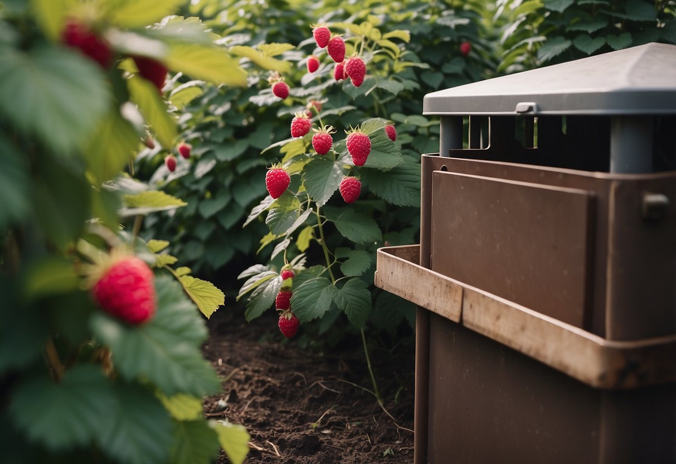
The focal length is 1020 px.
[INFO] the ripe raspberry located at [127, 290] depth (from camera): 347 millimetres
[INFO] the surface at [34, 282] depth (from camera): 336 millimetres
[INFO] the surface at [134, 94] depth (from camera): 378 millimetres
